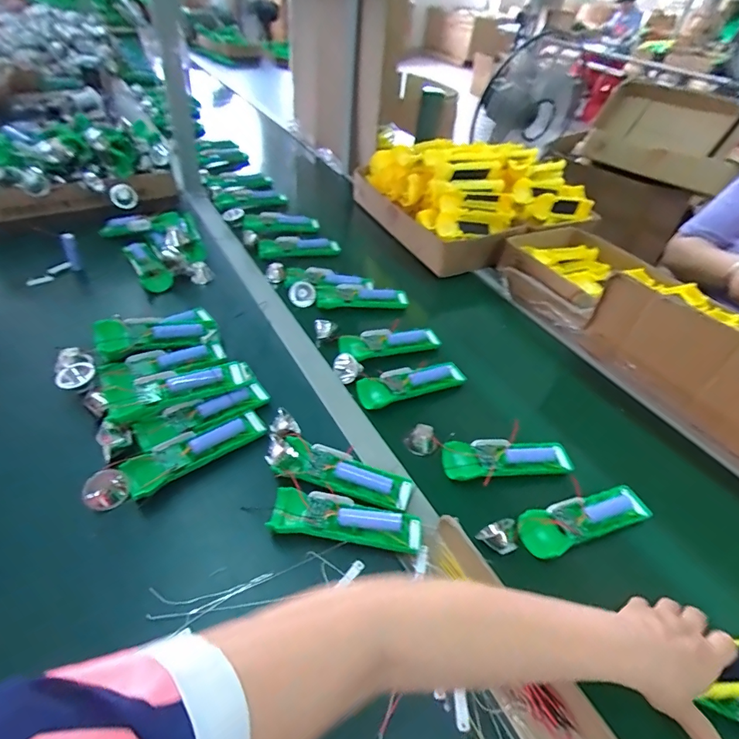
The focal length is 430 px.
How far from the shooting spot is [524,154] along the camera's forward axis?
1.045 m

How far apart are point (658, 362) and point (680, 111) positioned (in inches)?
62.51

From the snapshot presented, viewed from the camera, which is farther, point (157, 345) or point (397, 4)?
point (397, 4)

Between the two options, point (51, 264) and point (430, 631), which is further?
point (51, 264)

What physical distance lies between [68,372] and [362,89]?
98.7 cm

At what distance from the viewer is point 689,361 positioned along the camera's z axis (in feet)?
2.019

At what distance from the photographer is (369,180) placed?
1.046 meters

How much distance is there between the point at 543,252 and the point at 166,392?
75.1 centimetres

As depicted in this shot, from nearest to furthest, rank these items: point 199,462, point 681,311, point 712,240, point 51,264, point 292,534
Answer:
point 292,534 < point 199,462 < point 681,311 < point 51,264 < point 712,240

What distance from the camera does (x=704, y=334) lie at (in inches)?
23.06

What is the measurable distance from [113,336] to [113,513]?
268 mm

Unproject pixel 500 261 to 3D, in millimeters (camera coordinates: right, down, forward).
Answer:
(275, -226, 902)

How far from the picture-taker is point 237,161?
1.374m

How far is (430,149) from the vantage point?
3.043 ft

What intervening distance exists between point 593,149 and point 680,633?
1567 mm

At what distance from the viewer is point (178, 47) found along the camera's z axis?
3.359 feet

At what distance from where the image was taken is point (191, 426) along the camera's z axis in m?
0.553

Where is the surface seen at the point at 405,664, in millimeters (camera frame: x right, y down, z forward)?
(22, 180, 264)

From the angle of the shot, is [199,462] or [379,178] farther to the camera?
[379,178]

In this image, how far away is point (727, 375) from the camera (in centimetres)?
57.9

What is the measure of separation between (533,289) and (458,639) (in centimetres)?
69.3

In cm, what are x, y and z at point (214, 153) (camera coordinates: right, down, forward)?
(-47.2, -65.7, 131.0)

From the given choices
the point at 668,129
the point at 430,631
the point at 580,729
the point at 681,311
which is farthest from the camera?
the point at 668,129
